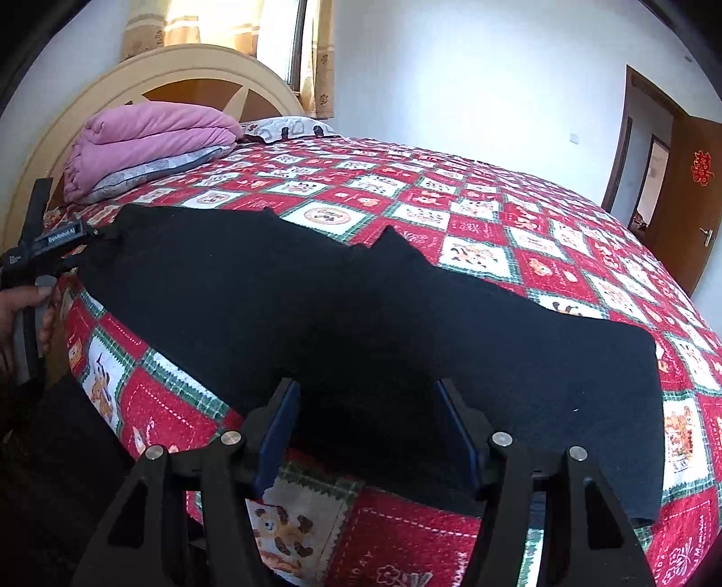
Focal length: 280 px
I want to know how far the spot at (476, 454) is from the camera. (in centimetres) Around 6.6 cm.
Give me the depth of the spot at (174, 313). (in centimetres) Around 17.2 cm.
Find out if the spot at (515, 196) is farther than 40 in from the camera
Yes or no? No
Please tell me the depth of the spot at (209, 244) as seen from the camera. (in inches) 8.6 in.
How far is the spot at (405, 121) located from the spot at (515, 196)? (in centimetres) Somewhere around 187.9 cm.
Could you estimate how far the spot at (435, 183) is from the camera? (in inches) The camera is 22.2 in from the spot at (435, 183).
